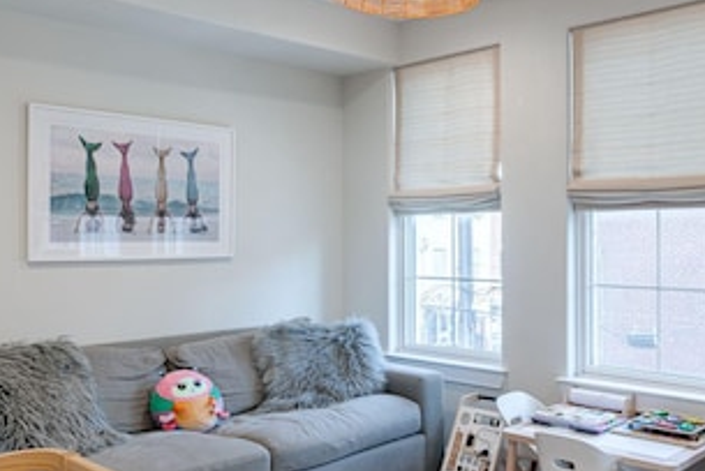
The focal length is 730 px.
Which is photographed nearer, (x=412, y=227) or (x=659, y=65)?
(x=659, y=65)

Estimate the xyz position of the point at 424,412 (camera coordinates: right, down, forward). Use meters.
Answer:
(0.41, 0.99, 4.00)

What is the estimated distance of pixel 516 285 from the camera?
3937 millimetres

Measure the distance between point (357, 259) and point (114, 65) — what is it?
1794mm

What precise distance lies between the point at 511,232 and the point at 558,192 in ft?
1.18

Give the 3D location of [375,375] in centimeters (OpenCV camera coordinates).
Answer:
(14, 80, 414)

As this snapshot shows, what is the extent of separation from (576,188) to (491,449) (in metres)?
1.44

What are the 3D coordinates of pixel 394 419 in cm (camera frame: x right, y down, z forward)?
(23, 98, 382)

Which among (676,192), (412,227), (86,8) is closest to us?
(676,192)

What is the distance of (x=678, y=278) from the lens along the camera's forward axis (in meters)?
3.35

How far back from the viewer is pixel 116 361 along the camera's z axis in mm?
3759

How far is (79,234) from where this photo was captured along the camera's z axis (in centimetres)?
405

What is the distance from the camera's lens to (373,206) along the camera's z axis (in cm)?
486

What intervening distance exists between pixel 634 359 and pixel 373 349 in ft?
4.89

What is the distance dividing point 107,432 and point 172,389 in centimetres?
42

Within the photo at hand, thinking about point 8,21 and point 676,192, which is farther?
point 8,21

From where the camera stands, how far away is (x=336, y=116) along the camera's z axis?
5.08 m

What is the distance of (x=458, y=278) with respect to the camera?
14.6ft

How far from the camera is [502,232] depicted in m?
4.02

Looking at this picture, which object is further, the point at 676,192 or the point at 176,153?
the point at 176,153

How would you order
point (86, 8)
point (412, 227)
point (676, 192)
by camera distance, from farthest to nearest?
point (412, 227) > point (86, 8) > point (676, 192)

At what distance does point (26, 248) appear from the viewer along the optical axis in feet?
12.8

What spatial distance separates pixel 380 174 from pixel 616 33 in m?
1.80
